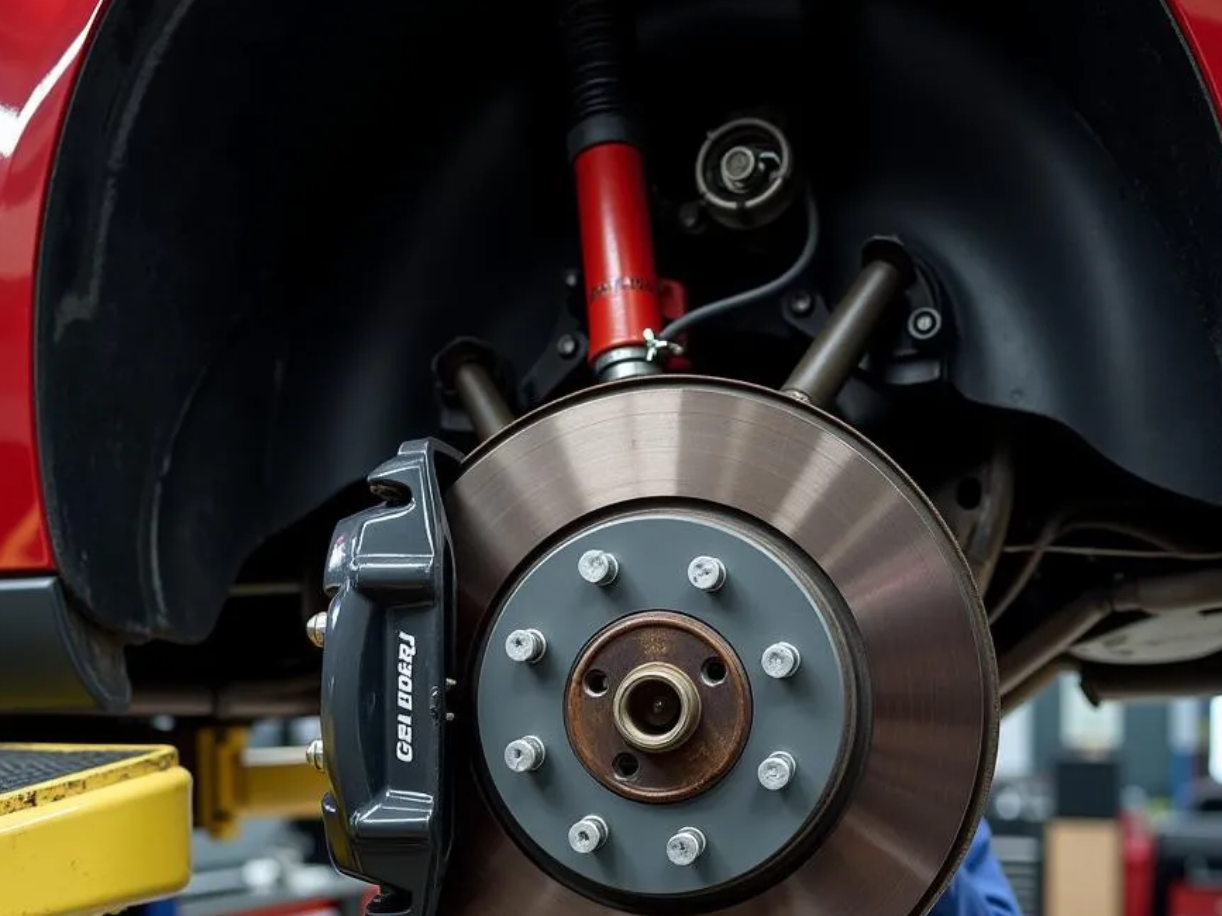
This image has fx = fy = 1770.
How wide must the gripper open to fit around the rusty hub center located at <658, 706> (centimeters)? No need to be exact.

10 cm.

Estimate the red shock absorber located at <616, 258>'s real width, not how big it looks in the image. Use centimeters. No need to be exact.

4 cm.

